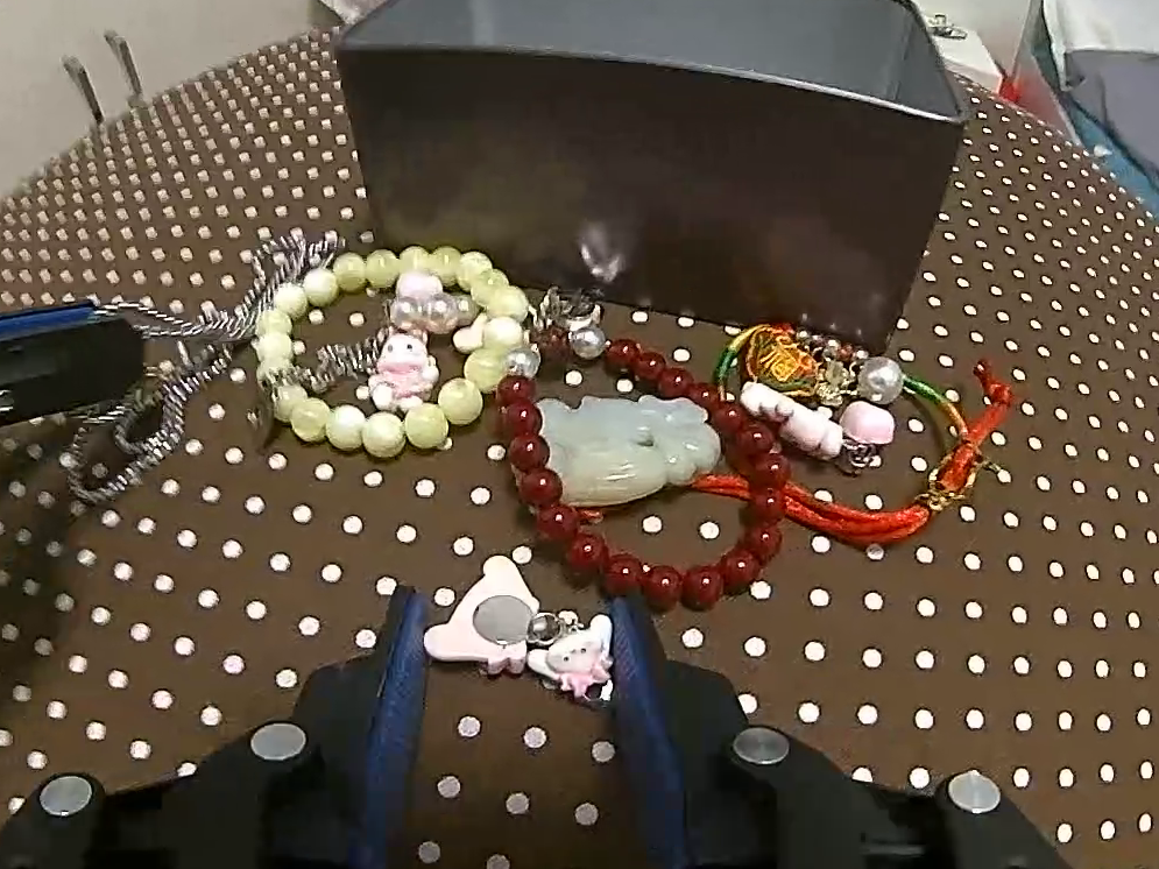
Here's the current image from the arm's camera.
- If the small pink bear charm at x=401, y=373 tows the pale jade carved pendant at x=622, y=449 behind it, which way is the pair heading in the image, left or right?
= left
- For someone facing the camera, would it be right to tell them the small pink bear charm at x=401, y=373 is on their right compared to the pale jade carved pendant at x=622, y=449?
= yes
